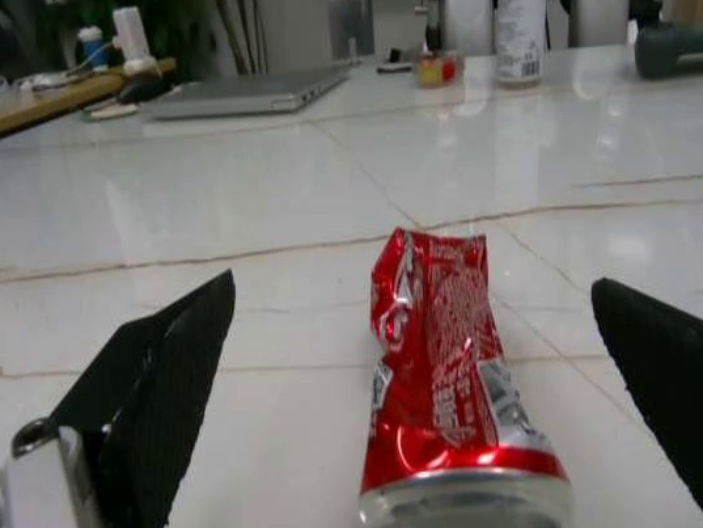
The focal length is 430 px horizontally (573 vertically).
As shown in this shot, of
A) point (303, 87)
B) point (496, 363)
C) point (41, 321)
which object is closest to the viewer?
point (496, 363)

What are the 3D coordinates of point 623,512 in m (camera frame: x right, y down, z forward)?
(0.088, 0.061, 0.131)

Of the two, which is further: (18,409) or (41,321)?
(41,321)

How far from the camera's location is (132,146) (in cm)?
61.9

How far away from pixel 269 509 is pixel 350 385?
0.183ft

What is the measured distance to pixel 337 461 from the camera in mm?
166

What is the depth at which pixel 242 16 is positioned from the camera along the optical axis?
97.87 inches

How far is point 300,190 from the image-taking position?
0.38 m

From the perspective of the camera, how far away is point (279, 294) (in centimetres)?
26.1

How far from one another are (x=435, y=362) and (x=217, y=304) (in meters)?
0.06

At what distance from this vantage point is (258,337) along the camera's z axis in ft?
0.76

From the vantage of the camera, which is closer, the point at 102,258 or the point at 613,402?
the point at 613,402

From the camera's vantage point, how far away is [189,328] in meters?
0.10

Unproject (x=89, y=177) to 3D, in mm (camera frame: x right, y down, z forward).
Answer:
(-319, -79, 530)

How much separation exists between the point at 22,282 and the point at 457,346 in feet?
1.17

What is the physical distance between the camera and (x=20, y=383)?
241 mm

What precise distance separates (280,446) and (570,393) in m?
0.12

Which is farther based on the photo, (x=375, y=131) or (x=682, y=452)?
(x=375, y=131)

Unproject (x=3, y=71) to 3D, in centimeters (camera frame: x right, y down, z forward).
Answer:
(-130.4, -54.0, 164.9)

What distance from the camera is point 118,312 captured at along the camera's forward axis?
27.6 cm

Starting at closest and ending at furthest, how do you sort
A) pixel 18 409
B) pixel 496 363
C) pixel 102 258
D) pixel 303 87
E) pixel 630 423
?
pixel 496 363
pixel 630 423
pixel 18 409
pixel 102 258
pixel 303 87

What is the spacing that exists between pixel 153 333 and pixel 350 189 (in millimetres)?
286

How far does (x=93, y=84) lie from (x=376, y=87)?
1311mm
